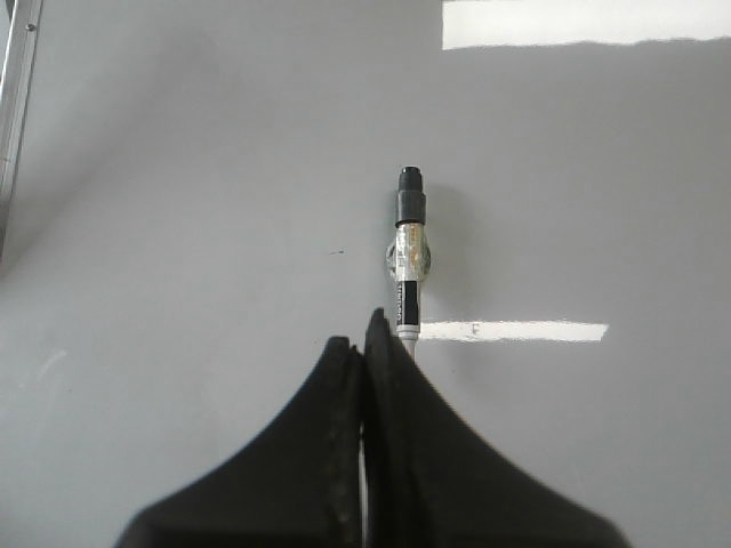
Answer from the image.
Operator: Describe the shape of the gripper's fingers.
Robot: They are wide at the bottom and taper to narrow tips.
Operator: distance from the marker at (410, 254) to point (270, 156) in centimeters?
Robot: The distance from the marker at (410, 254) to point (270, 156) is 12.9 cm.
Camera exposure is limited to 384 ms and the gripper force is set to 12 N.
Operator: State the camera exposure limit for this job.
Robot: 384 ms
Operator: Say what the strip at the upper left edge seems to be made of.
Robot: It seems to be made of metal.
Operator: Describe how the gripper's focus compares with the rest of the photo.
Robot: The dark gripper in the foreground is blurry, while the things beyond it look sharper.
